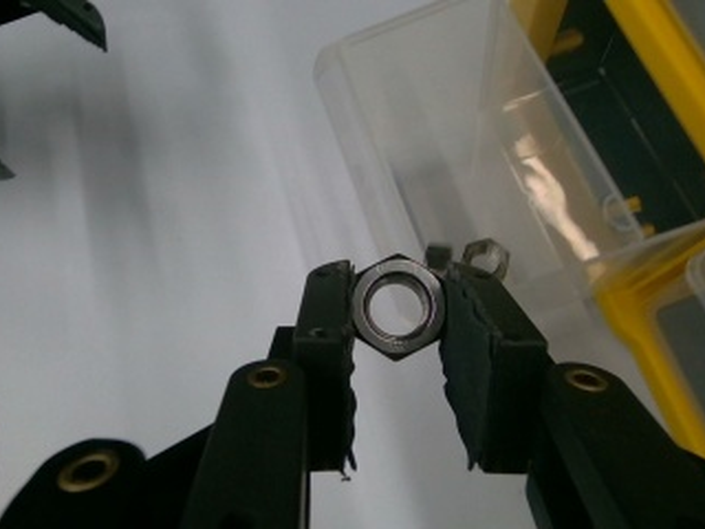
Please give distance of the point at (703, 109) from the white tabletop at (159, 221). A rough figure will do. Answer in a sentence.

The Euclidean distance from the point at (703, 109) to the white tabletop at (159, 221) measures 27 cm.

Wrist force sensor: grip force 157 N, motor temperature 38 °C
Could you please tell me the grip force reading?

157 N

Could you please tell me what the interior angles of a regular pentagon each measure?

Each interior angle of a regular pentagon measures 108 degrees.

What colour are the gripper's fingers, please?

Black

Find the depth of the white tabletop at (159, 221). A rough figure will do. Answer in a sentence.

From the lens, the white tabletop at (159, 221) is about 30 cm away.

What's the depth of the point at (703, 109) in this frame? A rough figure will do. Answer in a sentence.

The depth of the point at (703, 109) is 14 cm.

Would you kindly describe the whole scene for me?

A black two-fingered gripper is holding a metal hex nut above a pale, plain surface. Behind it is a clear plastic container with at least one more nut, next to something with yellow edges and a dark interior. Parts of another dark object show at the left edge.

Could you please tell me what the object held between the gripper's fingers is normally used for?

Fastening onto a bolt

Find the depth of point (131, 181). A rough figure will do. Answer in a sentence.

The depth of point (131, 181) is 31 cm.

